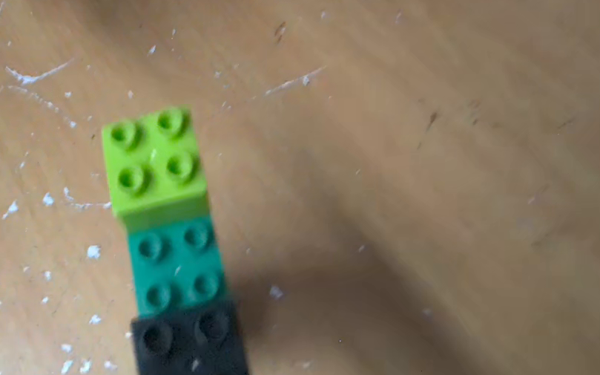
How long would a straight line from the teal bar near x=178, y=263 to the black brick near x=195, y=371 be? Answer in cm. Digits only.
3.6
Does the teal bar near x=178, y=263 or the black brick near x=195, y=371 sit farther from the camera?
teal bar
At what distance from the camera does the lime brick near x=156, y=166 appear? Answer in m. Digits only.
0.161
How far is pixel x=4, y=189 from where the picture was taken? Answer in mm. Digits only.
309
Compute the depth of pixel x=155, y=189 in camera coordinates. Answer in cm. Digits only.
15.8
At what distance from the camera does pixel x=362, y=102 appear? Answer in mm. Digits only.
360
